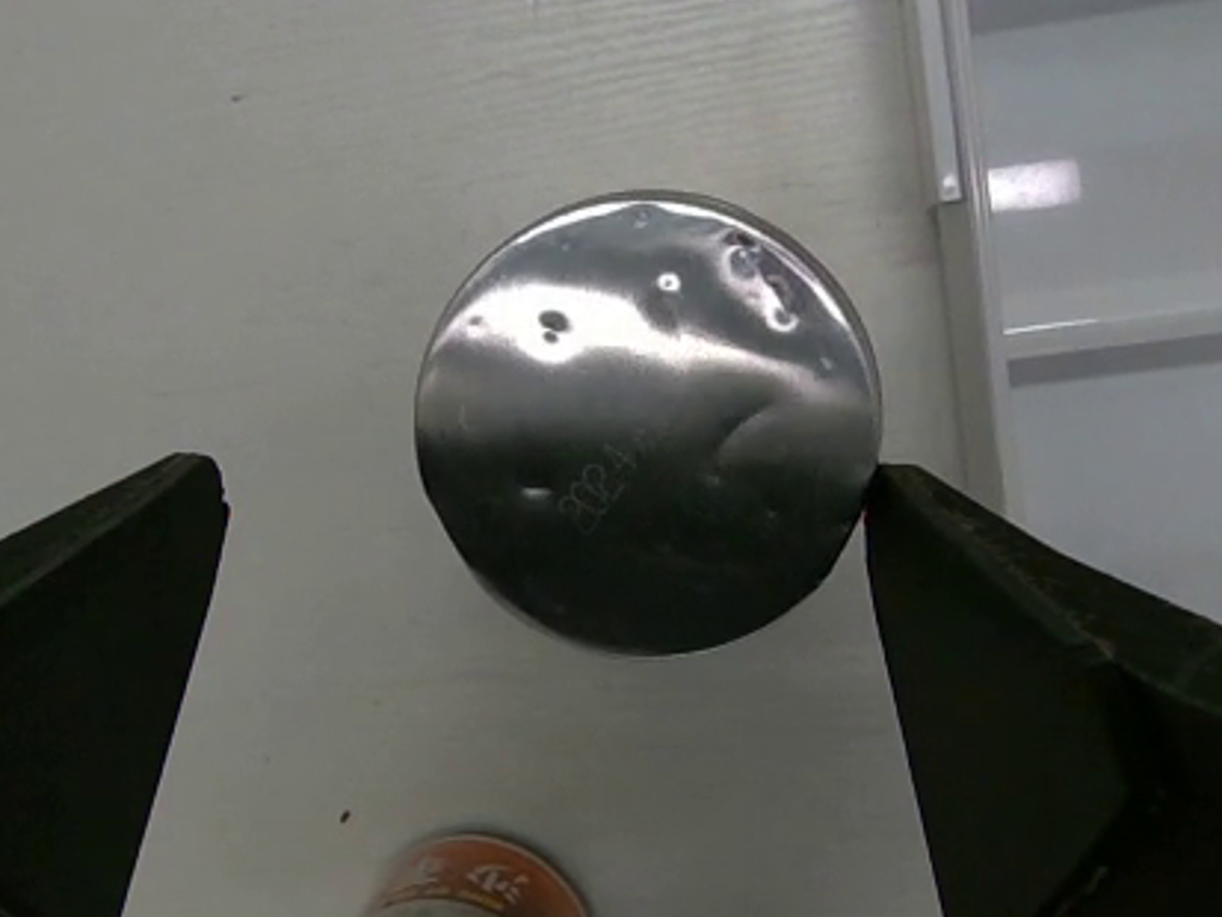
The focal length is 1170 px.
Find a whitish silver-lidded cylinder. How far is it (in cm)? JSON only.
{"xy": [649, 403], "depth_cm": 13.8}
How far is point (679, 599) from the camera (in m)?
0.142
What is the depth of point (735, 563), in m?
0.140
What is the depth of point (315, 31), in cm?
29.6
